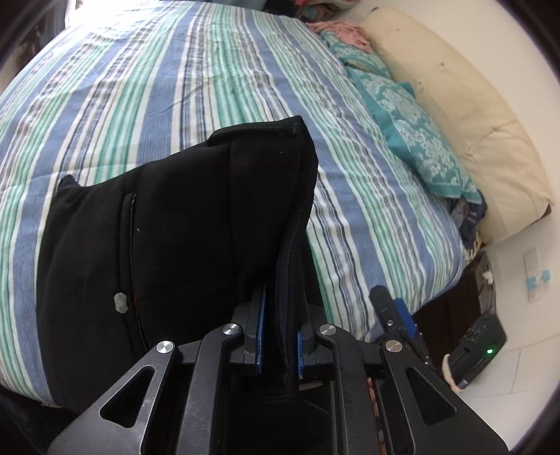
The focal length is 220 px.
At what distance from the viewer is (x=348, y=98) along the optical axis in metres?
0.643

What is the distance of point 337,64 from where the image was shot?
73.9cm

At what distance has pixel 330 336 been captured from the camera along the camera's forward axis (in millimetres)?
73

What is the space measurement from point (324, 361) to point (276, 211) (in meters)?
0.071

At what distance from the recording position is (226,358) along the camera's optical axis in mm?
63

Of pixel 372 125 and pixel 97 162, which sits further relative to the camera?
pixel 372 125

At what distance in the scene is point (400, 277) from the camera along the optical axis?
1.229 ft

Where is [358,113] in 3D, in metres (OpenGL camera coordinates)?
(0.272, 0.397, -0.612)

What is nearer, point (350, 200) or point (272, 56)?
point (350, 200)

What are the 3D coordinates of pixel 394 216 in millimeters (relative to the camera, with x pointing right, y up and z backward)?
(267, 35, -439)

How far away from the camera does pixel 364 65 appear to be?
0.760 metres

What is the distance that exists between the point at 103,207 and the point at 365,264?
0.377 metres

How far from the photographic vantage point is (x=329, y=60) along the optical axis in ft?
2.446

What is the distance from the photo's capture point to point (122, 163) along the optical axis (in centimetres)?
24.1

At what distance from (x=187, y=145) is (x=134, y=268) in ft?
0.797

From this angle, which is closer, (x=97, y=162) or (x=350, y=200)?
(x=97, y=162)

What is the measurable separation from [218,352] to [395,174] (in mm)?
623

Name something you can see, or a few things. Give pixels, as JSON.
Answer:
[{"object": "cream headboard", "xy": [455, 116]}]
